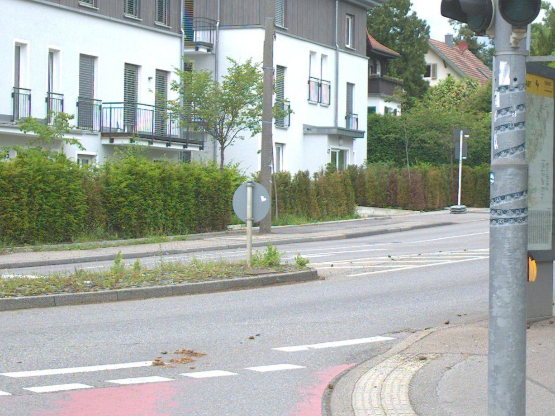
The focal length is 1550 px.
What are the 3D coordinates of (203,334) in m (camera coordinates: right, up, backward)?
(-0.72, -1.22, -15.00)

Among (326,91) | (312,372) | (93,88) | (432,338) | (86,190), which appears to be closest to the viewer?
(312,372)

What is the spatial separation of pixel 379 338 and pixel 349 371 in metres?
2.31

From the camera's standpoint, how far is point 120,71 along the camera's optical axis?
4918cm

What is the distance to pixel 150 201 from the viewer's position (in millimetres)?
36874

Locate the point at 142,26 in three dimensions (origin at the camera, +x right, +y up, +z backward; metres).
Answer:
(-4.39, 5.89, -50.43)

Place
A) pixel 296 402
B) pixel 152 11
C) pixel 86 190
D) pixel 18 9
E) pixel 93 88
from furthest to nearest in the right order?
pixel 152 11, pixel 93 88, pixel 18 9, pixel 86 190, pixel 296 402

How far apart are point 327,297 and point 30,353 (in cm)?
689

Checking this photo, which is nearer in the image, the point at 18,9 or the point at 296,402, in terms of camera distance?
the point at 296,402

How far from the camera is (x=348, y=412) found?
10.4m

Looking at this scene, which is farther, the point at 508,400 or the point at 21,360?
the point at 21,360

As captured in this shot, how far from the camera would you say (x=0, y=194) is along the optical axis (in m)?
32.6

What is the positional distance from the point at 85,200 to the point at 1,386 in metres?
23.6

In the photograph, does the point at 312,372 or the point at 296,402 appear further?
the point at 312,372

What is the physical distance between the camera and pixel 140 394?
435 inches

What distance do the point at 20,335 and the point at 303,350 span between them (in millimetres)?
2806

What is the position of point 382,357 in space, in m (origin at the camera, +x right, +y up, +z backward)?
(0.92, -1.30, -13.52)

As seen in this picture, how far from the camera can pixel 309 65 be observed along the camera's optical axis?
62.0 metres

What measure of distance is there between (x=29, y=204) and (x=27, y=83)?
1175 centimetres

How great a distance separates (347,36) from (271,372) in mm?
54387

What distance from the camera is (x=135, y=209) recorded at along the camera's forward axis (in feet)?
119

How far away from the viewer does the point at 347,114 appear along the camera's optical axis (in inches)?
2599

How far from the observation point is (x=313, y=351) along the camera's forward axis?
13.8 meters
